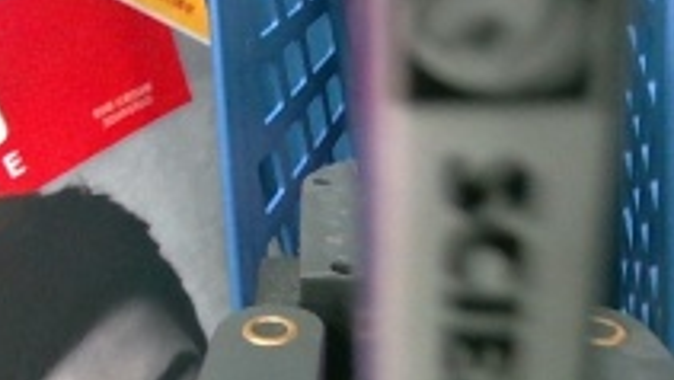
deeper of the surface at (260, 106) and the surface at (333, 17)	The surface at (333, 17)
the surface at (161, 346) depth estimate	20cm
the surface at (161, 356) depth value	20cm
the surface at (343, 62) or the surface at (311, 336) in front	The surface at (311, 336)
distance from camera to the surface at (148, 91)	20cm
